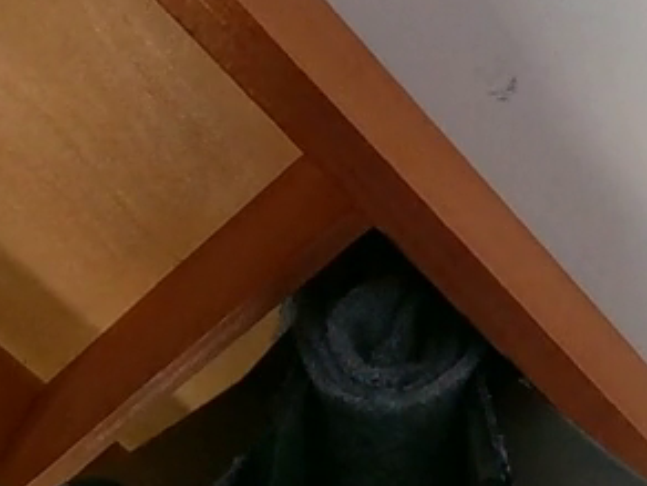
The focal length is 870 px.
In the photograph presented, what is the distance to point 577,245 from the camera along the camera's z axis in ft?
0.52

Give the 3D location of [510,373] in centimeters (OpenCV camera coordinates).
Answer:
(2.4, 1.7, 11.1)

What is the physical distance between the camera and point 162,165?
155mm

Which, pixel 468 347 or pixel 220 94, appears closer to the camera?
pixel 468 347

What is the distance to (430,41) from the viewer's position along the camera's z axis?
14.5cm

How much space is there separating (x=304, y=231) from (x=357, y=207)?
0.041ft

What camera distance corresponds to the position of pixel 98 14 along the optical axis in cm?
14.6

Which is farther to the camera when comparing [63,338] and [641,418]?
[63,338]

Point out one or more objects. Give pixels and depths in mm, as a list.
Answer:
- tray [393,171]: 101 mm

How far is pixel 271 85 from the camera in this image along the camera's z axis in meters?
0.10

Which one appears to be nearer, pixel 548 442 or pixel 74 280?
pixel 548 442

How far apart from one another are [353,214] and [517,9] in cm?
5.3

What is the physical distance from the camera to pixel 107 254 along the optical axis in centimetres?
16.2

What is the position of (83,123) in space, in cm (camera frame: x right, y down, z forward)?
(-4.0, -2.0, 15.3)

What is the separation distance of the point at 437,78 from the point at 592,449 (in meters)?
0.08

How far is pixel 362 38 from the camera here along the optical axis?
0.15 m

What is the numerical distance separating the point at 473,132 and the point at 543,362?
5.3 centimetres

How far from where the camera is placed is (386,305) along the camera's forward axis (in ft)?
0.41
